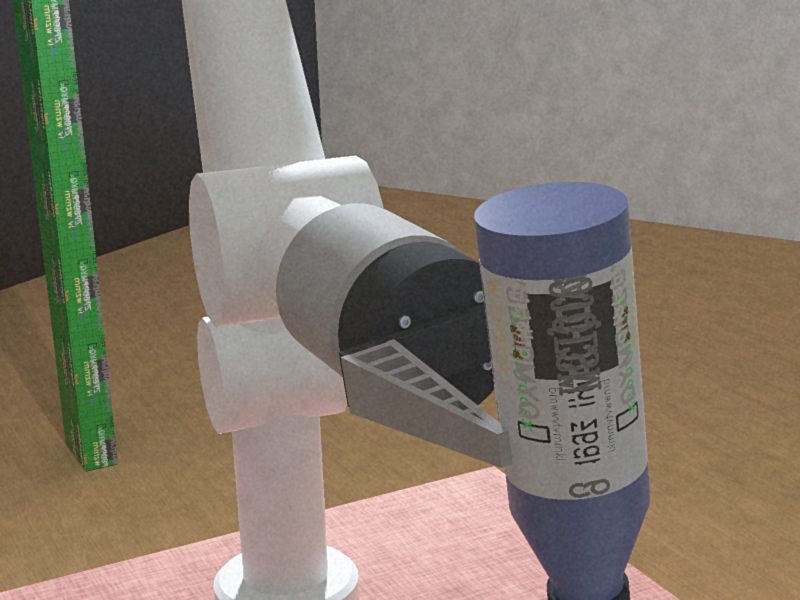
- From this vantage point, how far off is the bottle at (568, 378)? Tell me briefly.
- Roughly 0.450 m from the viewpoint.
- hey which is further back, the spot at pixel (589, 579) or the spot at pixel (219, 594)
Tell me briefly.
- The spot at pixel (219, 594).
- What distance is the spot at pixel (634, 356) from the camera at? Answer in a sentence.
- It's about 0.461 m away.
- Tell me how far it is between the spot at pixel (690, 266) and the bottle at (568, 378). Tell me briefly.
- 3.585 m
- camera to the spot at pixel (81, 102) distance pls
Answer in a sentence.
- That's 4.099 m.
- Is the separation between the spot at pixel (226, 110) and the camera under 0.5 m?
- nope
